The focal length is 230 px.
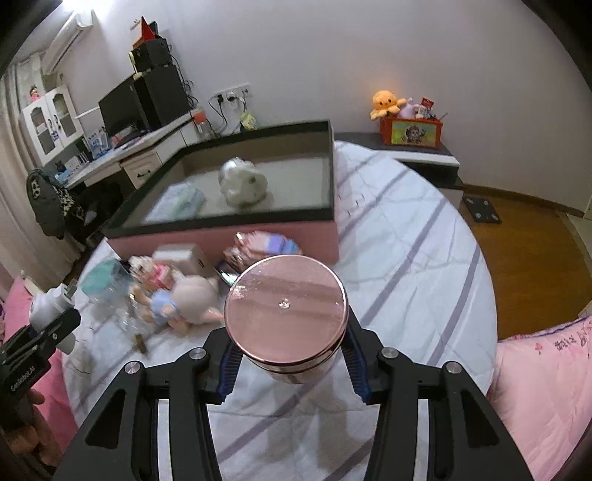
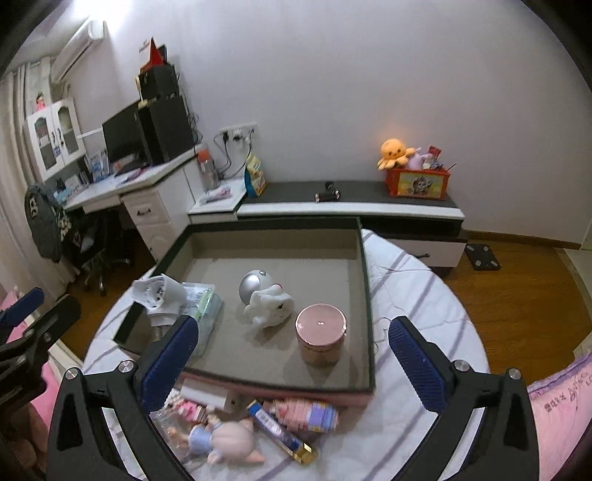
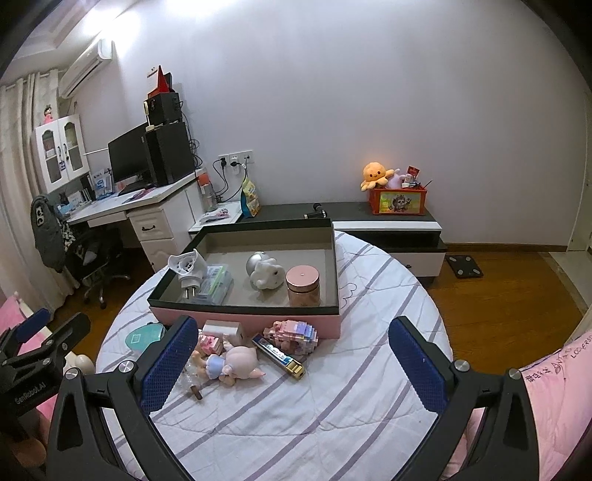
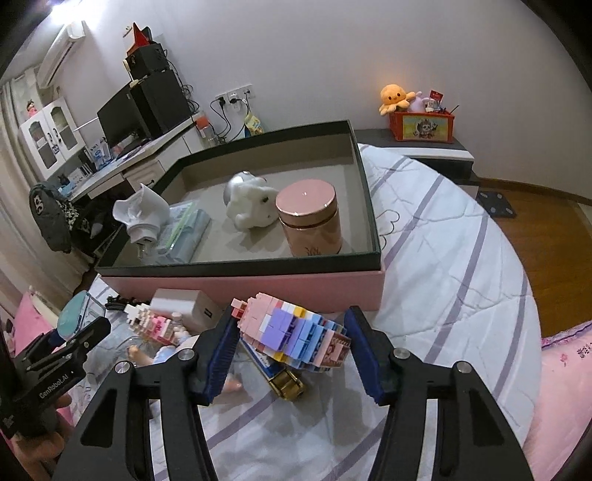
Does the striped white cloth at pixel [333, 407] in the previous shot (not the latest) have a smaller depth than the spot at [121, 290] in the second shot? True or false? true
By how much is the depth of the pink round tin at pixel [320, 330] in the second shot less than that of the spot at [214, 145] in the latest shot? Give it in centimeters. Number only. 105.3
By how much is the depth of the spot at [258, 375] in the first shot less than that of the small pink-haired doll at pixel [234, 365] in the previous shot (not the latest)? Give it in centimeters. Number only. 8.6
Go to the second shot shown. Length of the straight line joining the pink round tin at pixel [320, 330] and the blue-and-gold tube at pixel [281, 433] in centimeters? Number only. 10.3
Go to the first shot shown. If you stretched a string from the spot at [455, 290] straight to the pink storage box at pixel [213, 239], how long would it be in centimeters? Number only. 21.2
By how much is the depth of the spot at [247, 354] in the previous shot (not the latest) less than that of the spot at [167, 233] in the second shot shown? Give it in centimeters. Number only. 86.9
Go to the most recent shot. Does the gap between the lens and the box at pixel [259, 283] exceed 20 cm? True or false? false
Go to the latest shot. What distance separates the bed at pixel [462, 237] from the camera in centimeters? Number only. 16.4
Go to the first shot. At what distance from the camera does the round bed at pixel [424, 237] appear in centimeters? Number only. 19.3
